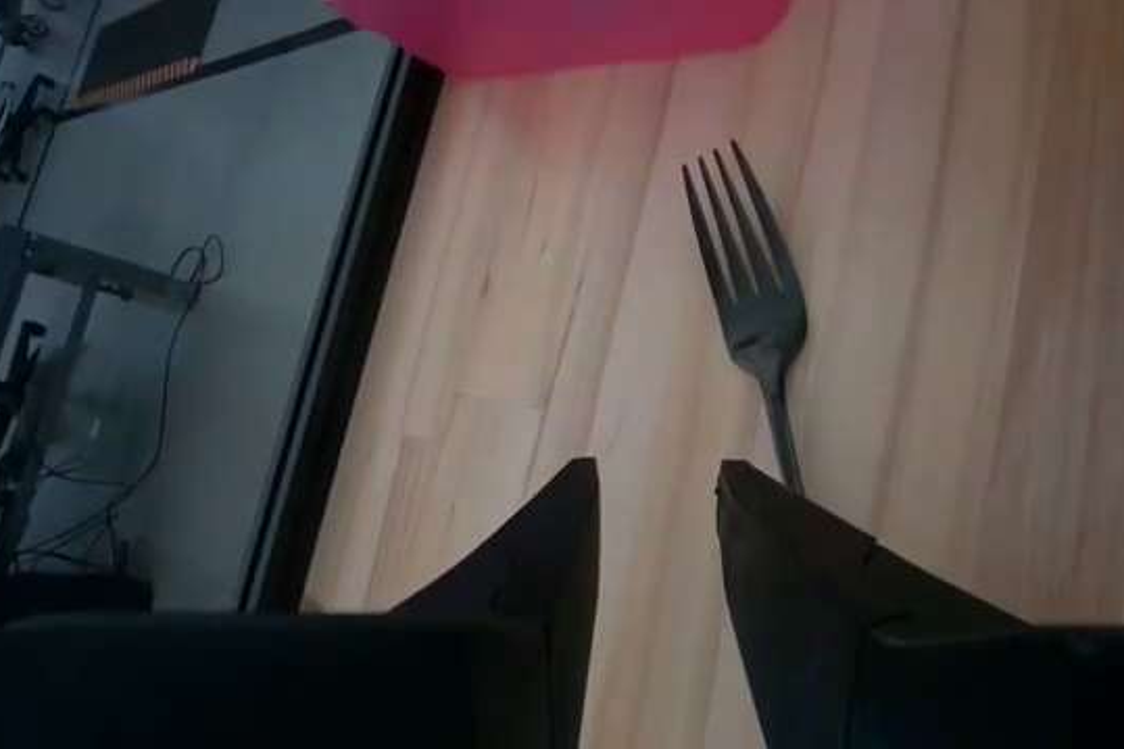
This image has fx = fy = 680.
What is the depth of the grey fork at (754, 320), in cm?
19.3
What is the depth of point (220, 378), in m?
2.036
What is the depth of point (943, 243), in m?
0.176
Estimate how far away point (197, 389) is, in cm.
210.3
